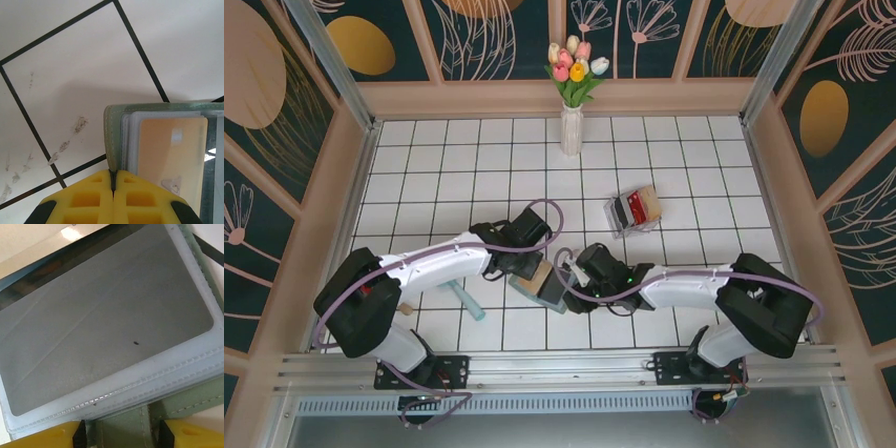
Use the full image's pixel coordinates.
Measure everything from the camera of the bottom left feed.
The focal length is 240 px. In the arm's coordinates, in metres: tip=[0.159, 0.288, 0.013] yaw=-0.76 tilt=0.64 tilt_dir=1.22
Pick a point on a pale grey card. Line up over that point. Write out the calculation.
Pale grey card: at (100, 329)
Going straight down, the gripper lands at: (123, 433)
Offset right in the image ~ -0.006 m
Offset up in the image ~ 0.040 m
Image right, in the arm's axes = (cos(yaw), sin(yaw)) = (cos(-0.76), sin(-0.76)) = (0.725, -0.689)
Image up, in the arm's axes = (-sin(yaw), cos(yaw)) = (0.689, 0.725)
Move = offset right * image right + offset up * image up = -0.006 * (0.725, -0.689) + 0.040 * (0.689, 0.725) = (0.023, 0.033) m
New position = tip + move = (0.159, 0.288) + (0.023, 0.033) = (0.182, 0.321) m
Distance to move = sqrt(0.023**2 + 0.033**2) = 0.040 m
Already lined up (within 0.02 m)? 0.040 >= 0.02, so no
